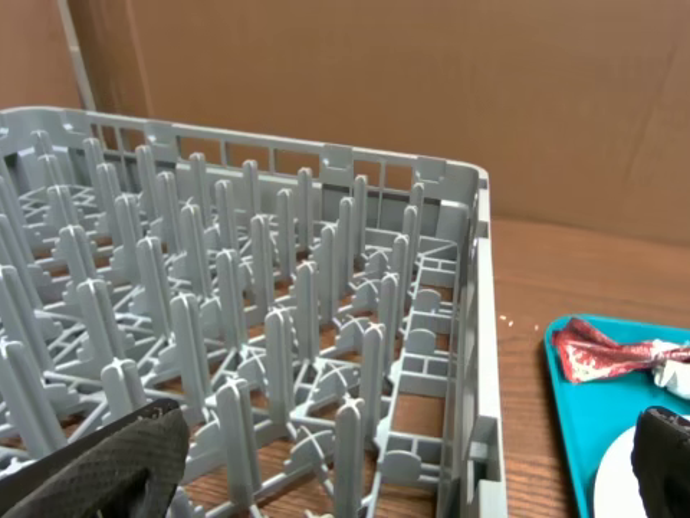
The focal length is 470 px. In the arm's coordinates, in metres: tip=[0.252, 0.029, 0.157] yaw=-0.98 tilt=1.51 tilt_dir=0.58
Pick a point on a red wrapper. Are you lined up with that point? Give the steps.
Red wrapper: pixel (594, 359)
Where the gripper would land, going straight down: below the image
Offset right in the image ≈ 0.157 m
Offset up in the image ≈ 0.208 m
Image right, in the arm's axes = (cos(yaw), sin(yaw)) = (cos(-0.98), sin(-0.98)) = (0.557, -0.830)
Image up, in the arm's axes = (-sin(yaw), cos(yaw)) = (0.830, 0.557)
Move = offset right × image right + offset up × image up = 0.157 × (0.557, -0.830) + 0.208 × (0.830, 0.557) = (0.260, -0.014) m
Goal = tip + move = (0.252, 0.029) + (0.260, -0.014) = (0.512, 0.015) m
Distance to move = √(0.260² + (-0.014)²) = 0.260 m
Lined up (within 0.02 m)? 0.260 ≥ 0.02, so no
